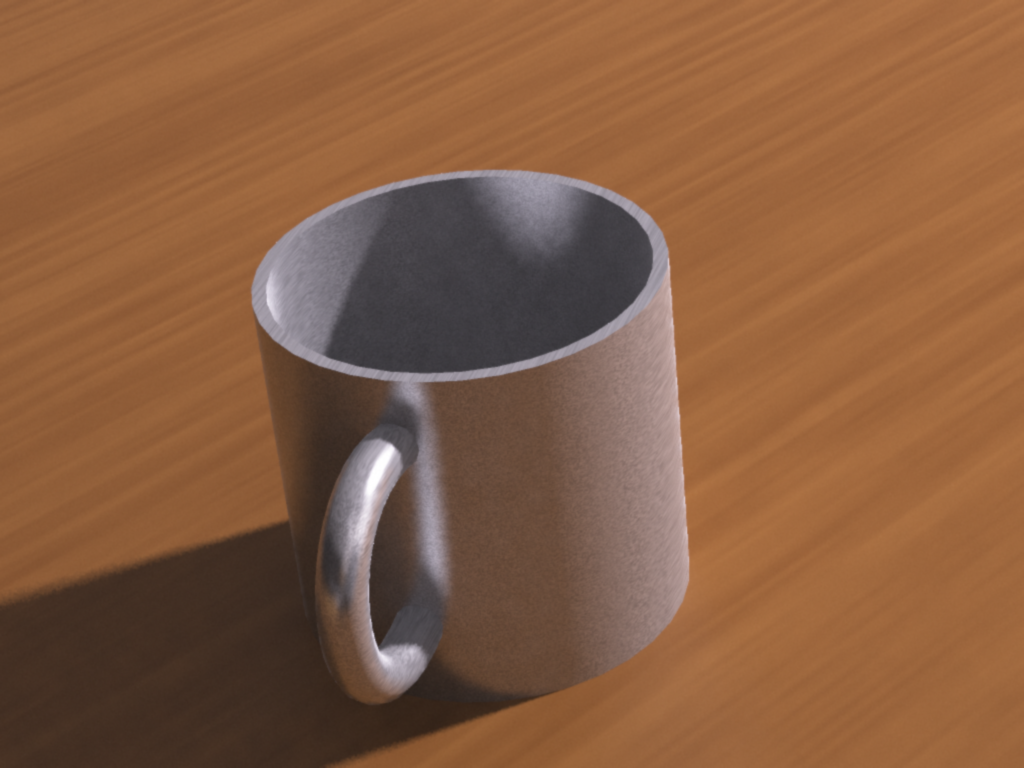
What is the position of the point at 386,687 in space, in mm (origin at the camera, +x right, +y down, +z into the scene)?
(-24, 57, 472)

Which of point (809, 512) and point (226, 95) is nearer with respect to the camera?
point (809, 512)

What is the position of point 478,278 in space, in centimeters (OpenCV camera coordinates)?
(-0.7, -2.3, 54.6)

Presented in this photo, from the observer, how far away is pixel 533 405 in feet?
1.546

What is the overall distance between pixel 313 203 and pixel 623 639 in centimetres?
22.4

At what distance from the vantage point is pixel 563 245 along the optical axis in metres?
0.535

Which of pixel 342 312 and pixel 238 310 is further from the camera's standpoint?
pixel 238 310

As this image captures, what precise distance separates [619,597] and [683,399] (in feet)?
0.326

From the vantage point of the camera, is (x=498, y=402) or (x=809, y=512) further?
(x=809, y=512)

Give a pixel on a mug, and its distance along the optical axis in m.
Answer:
[480, 464], 0.476 m

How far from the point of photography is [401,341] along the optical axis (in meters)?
0.550

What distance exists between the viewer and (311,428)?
486 mm

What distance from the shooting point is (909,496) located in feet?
1.814

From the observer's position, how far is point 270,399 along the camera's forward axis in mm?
503

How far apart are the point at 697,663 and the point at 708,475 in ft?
0.219

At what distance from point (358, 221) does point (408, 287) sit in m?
0.022

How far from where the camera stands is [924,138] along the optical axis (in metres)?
0.694

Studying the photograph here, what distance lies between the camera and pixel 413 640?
48.9 centimetres
